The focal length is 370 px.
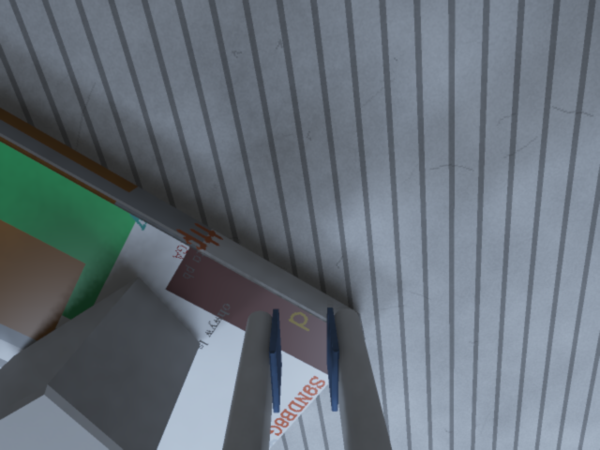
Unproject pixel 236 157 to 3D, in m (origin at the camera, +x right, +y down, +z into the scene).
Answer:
(-0.022, -0.023, 0.127)

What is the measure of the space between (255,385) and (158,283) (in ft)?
0.212

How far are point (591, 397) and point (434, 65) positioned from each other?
161mm

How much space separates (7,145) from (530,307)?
7.54 inches

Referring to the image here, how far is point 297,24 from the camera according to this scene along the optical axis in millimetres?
111

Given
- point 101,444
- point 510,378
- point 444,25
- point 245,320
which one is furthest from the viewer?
point 510,378

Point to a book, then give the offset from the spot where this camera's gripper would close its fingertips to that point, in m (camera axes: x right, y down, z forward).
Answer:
(187,263), offset (-0.039, -0.019, 0.017)

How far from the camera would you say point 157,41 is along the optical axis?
11.4cm

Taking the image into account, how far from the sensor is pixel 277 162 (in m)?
0.128

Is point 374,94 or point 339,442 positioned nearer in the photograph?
point 374,94

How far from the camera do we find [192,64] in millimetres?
116

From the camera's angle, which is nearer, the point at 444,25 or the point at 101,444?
the point at 101,444

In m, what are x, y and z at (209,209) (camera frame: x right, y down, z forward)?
(-0.033, -0.006, 0.135)

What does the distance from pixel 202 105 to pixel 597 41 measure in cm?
12.3

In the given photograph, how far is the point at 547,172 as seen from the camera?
12.6cm

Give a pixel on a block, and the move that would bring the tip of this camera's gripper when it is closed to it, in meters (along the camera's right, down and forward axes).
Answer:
[98, 378], offset (-0.052, 0.006, -0.014)

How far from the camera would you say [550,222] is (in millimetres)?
133

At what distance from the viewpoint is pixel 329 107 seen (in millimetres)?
120

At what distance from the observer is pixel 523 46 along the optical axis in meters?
0.112
